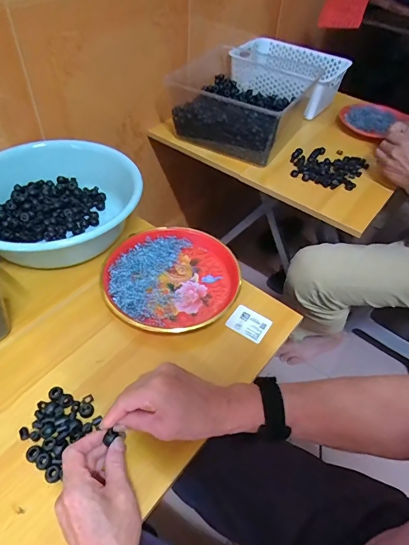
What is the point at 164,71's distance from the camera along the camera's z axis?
85.6 cm

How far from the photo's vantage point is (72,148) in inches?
26.79

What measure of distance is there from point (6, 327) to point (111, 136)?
54.6 cm

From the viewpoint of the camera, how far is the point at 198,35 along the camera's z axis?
3.908ft

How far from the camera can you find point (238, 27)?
109.5 cm

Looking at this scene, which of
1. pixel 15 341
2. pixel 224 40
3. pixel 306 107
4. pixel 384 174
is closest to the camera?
pixel 15 341

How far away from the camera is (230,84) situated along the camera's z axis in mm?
986

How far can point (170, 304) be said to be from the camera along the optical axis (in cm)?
58.6

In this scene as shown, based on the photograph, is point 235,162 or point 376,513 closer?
point 376,513

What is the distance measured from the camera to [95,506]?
350 millimetres

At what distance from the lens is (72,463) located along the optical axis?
1.221 feet

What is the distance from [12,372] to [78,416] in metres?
0.154

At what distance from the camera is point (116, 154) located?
2.201 feet

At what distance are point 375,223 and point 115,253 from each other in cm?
90.3

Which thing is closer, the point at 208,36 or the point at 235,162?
the point at 235,162

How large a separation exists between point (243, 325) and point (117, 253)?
0.244m

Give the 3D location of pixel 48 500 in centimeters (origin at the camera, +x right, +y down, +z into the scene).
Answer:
(-17.1, 24.9, 41.2)

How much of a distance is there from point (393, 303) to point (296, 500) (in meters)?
0.458

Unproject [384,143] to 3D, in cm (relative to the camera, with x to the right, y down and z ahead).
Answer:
(37.0, -26.6, 77.9)

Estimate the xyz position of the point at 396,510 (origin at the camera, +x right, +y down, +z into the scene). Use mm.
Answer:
(233, 289, 459)

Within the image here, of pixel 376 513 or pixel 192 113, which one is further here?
pixel 192 113

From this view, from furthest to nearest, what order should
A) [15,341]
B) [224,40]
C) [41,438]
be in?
[224,40]
[15,341]
[41,438]

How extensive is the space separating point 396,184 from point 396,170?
1.23 inches
